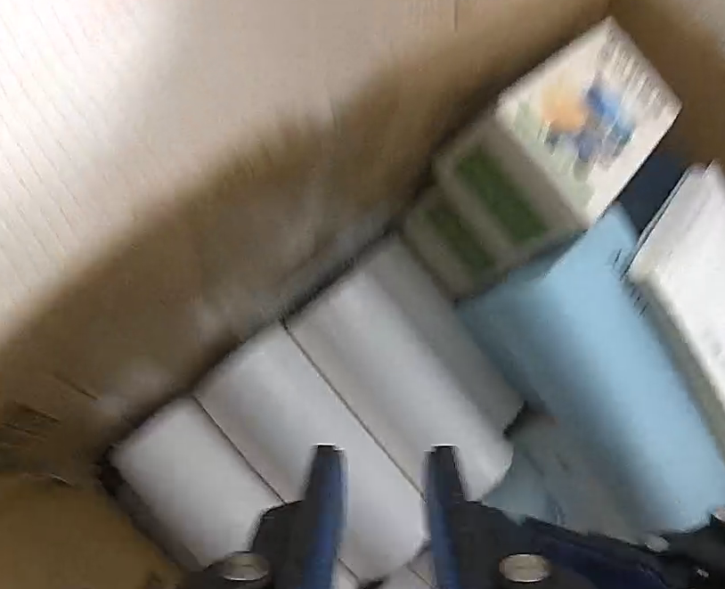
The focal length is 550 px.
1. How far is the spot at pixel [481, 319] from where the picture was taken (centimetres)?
about 21.4 cm
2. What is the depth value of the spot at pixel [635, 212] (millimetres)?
about 182 mm
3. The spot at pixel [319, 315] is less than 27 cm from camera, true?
yes
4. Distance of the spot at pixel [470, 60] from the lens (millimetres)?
about 147 mm
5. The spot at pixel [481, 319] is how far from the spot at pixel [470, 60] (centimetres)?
about 10.5 cm
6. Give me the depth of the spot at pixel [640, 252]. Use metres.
about 0.172 m
